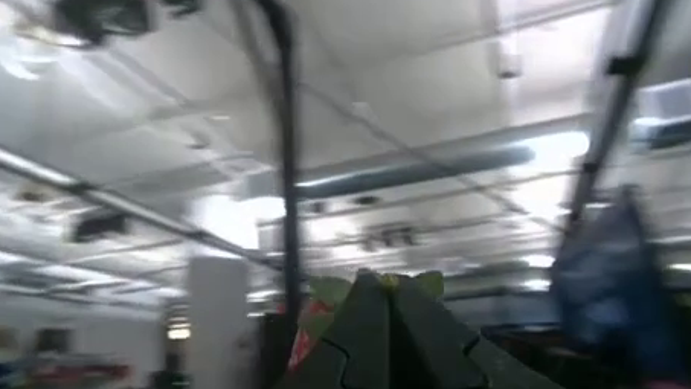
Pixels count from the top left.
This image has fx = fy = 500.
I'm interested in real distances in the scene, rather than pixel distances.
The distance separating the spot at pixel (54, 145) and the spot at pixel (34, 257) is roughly 1.85 m.
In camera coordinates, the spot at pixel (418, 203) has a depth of 4.04 m.
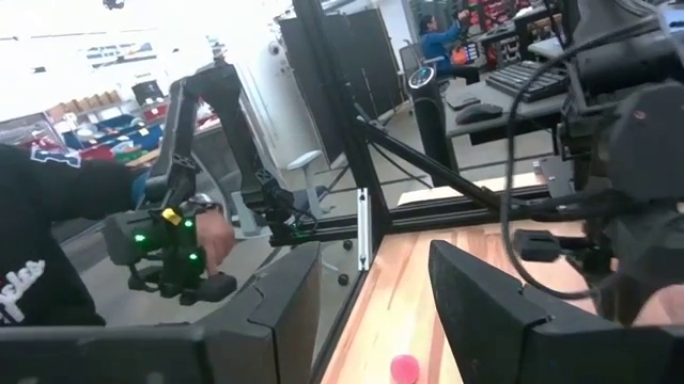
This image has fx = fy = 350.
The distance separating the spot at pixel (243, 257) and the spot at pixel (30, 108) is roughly 2.86 m.
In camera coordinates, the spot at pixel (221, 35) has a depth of 4.08 m.
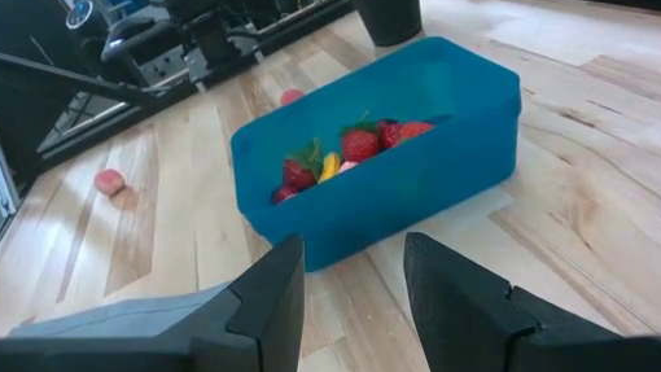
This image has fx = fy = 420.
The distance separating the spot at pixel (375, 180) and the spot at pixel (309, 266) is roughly 0.07 m.
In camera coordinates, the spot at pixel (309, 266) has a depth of 0.28 m.
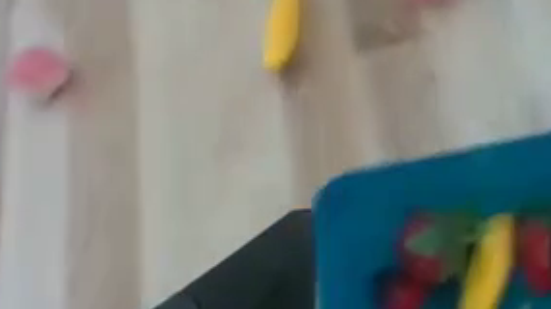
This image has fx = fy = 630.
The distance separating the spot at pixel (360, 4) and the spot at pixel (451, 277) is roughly 0.16 m.
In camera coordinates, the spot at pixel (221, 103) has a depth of 0.36 m.
